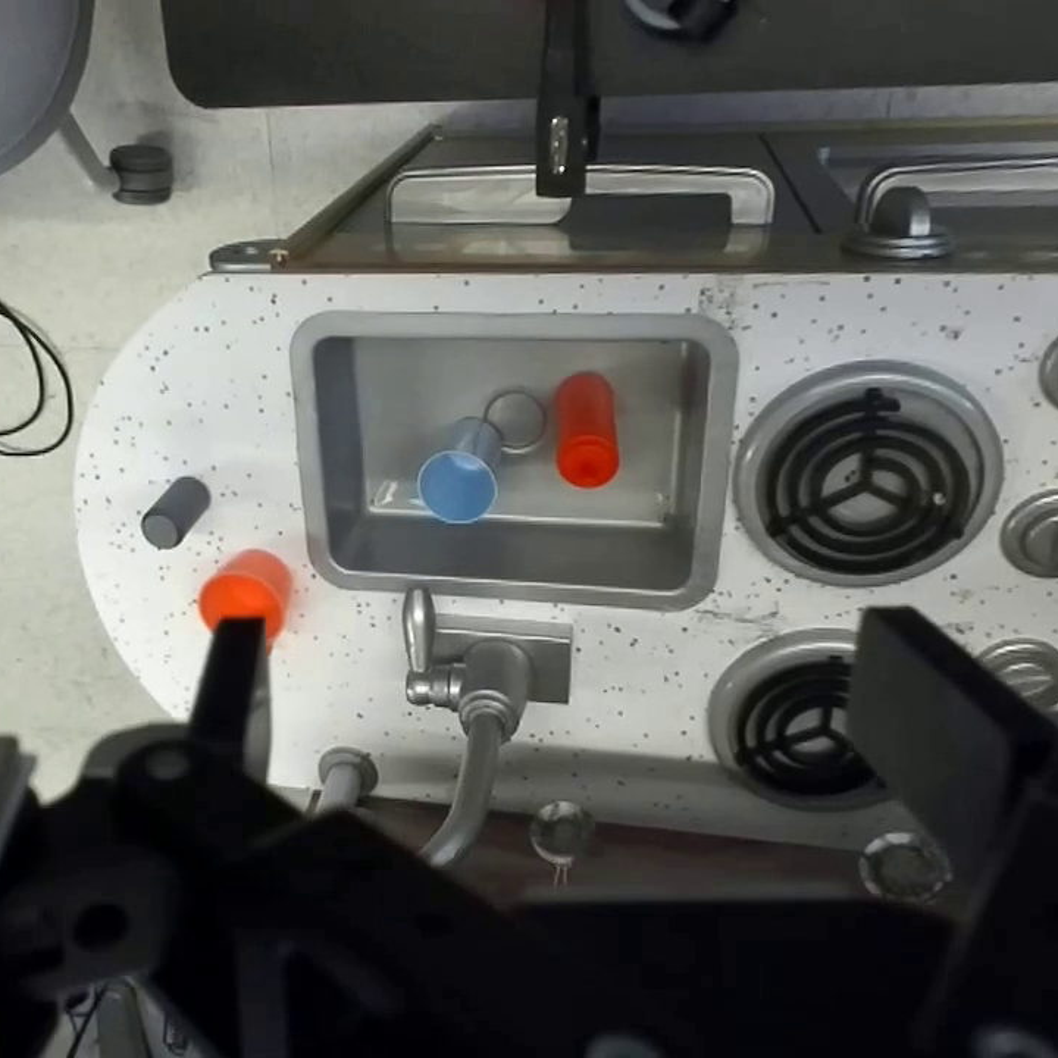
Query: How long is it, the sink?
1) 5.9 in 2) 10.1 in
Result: 2
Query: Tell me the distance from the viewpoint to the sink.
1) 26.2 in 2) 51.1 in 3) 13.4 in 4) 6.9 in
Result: 1
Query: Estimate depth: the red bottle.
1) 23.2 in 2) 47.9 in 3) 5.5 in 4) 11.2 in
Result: 1
